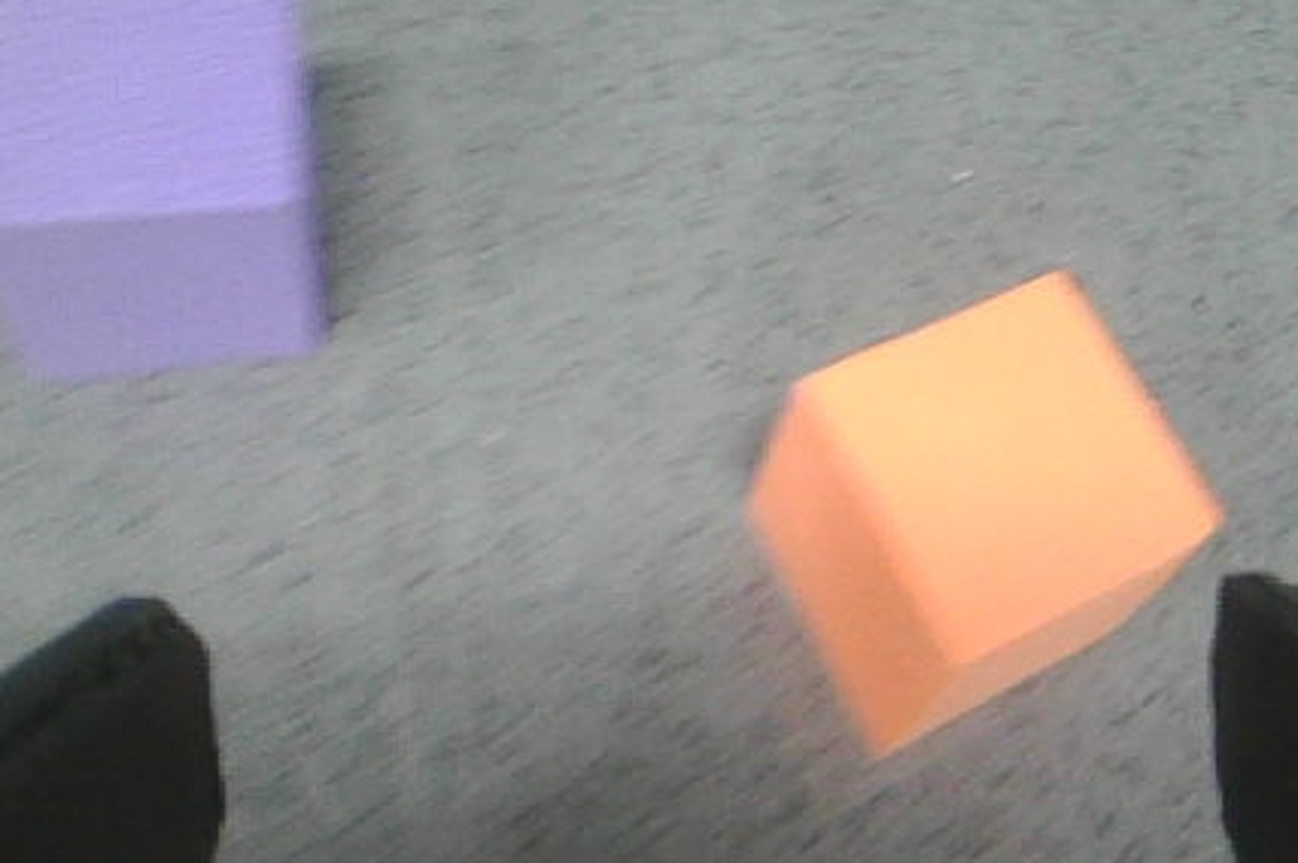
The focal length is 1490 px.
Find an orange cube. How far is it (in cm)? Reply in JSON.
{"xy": [986, 496], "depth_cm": 26.4}
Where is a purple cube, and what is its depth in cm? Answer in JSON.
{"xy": [138, 162], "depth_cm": 27.7}
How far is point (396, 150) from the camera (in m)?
0.356
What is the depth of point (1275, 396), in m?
0.352
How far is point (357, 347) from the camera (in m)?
0.329
